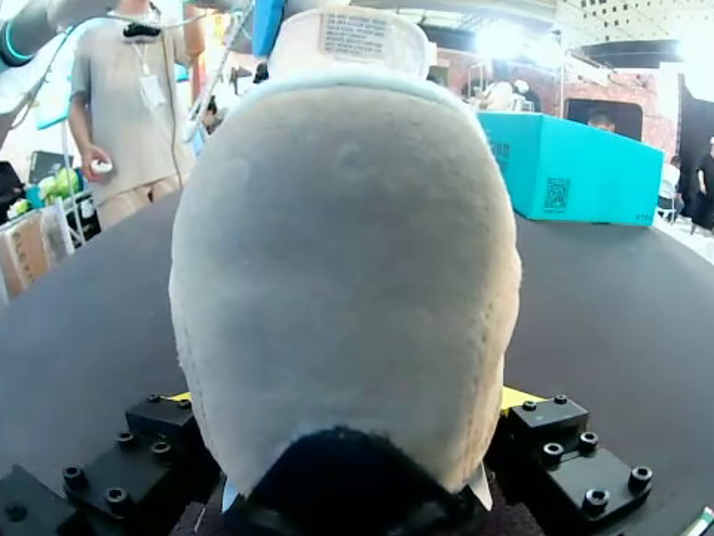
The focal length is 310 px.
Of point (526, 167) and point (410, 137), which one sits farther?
point (526, 167)

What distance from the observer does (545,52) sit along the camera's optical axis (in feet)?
12.09

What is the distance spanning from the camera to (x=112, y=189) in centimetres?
72.6

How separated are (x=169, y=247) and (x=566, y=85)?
6.06 m

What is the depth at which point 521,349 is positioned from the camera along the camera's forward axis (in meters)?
0.16

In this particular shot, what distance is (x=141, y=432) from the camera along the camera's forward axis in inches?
2.38

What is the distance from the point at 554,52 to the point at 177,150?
5917mm

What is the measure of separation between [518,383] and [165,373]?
0.19m

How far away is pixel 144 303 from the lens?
20.4 centimetres

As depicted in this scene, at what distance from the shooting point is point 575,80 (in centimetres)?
371.9

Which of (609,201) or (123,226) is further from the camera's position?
(123,226)

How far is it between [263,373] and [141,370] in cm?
14.9

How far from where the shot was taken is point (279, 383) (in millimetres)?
49

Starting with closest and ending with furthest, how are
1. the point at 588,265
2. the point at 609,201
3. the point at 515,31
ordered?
the point at 588,265 → the point at 609,201 → the point at 515,31

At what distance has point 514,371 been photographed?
5.59 inches

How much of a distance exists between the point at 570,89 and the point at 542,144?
18.801 ft

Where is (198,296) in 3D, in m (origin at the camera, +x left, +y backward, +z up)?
(0.028, -0.051, -0.005)

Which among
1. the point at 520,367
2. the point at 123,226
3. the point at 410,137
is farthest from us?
the point at 123,226

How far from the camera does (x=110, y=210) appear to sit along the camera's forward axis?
0.75 metres

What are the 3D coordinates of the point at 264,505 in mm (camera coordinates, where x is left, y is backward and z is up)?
(18, -46, -46)

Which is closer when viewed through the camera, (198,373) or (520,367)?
(198,373)

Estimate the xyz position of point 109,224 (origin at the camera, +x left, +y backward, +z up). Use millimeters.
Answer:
(791, -760, 139)

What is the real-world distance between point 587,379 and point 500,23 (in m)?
6.00
